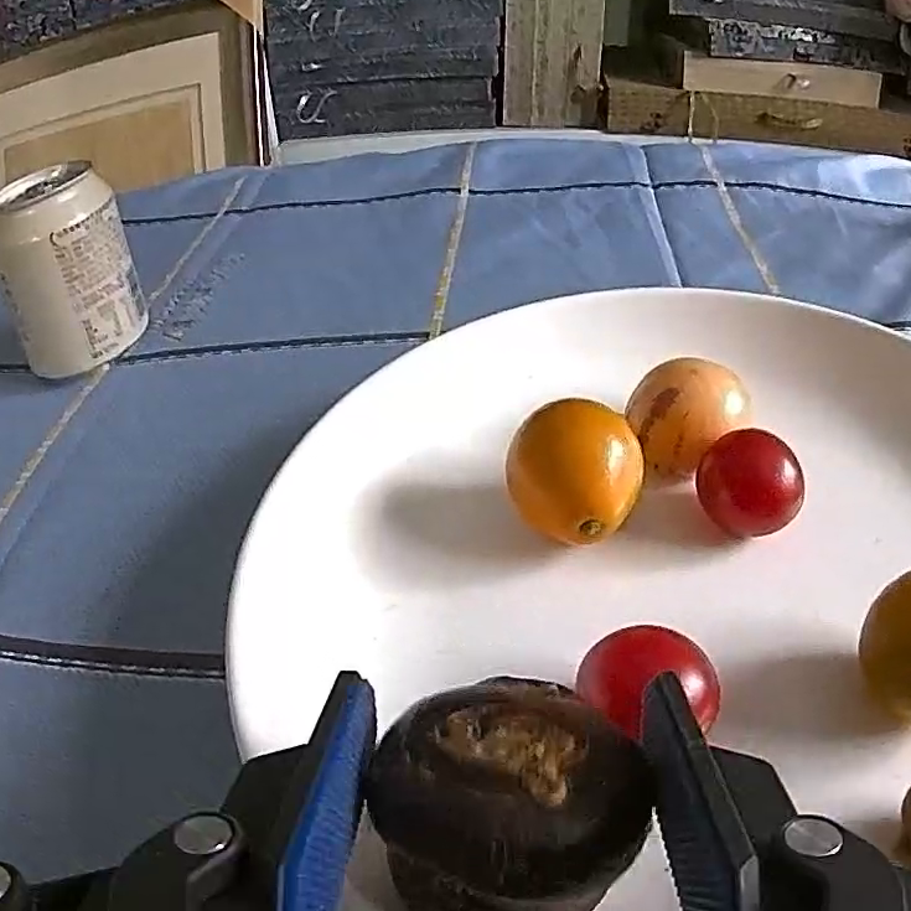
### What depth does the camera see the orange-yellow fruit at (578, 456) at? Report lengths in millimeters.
Approx. 193 mm

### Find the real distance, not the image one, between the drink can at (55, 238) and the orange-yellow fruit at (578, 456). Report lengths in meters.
Approx. 0.24 m

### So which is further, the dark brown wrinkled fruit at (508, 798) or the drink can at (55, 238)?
The drink can

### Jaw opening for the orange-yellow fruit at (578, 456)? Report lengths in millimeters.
Approx. 36 mm

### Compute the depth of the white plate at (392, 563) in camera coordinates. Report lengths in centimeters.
Approx. 21 cm

